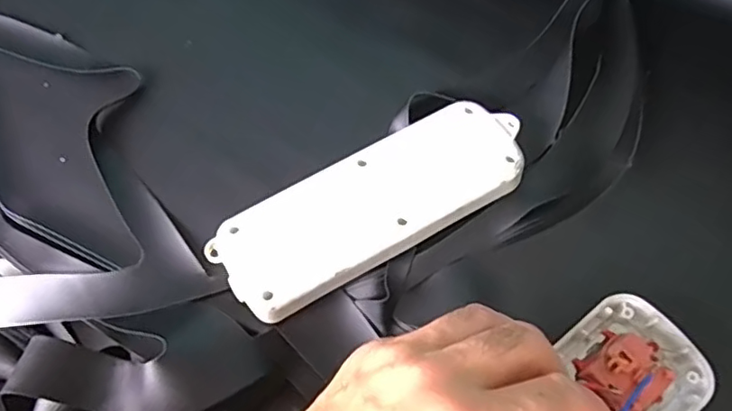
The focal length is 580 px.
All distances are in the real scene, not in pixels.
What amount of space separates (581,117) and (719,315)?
0.12 m

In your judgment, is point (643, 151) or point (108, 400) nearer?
point (108, 400)

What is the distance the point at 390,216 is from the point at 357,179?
0.03 meters

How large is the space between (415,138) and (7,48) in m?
0.26

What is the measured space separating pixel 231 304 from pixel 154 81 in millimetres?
150

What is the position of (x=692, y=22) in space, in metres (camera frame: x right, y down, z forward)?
(0.189, -0.105, 0.337)

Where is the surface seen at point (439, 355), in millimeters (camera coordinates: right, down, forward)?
(25, 51, 197)

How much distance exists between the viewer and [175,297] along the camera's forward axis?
0.942 ft

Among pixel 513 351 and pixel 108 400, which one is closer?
pixel 513 351

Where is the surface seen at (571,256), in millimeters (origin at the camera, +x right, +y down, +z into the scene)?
(104, 26, 293)

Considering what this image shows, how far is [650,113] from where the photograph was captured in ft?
1.05

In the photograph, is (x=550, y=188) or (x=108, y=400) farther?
(x=550, y=188)

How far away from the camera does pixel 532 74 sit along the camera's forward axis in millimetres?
338

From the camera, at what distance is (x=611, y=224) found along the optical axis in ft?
0.99

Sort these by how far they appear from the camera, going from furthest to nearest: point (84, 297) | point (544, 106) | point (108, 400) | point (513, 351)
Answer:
point (544, 106), point (84, 297), point (108, 400), point (513, 351)

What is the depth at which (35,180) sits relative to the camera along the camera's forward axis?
31.7cm

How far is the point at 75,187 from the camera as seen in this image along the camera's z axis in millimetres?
317

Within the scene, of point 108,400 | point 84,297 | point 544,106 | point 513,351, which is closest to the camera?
point 513,351

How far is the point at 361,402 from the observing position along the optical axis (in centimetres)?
19.3

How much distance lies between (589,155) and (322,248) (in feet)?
0.50

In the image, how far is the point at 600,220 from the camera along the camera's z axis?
0.30 metres

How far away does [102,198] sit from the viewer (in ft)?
1.02

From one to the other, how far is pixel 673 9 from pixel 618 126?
0.09 meters
